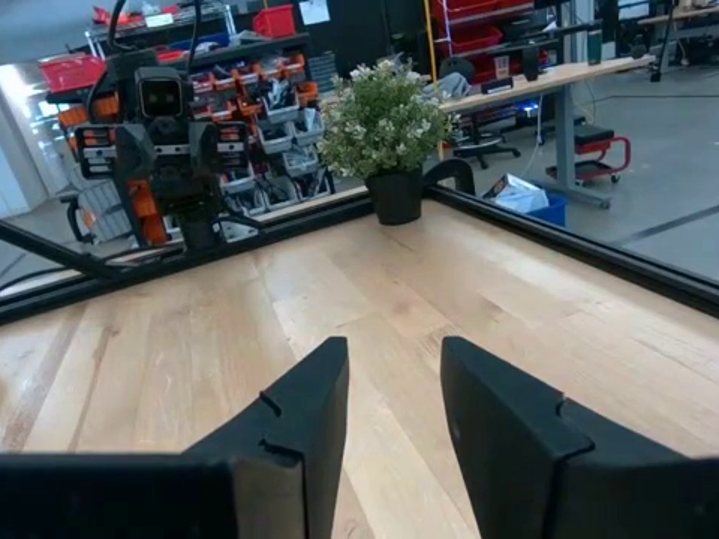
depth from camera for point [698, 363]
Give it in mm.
327 mm
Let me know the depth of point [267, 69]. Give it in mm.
2191 mm
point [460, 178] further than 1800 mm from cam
no
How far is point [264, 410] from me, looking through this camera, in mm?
68 mm
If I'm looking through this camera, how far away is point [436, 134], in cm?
62.8 cm
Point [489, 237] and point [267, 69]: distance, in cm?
190.8 cm
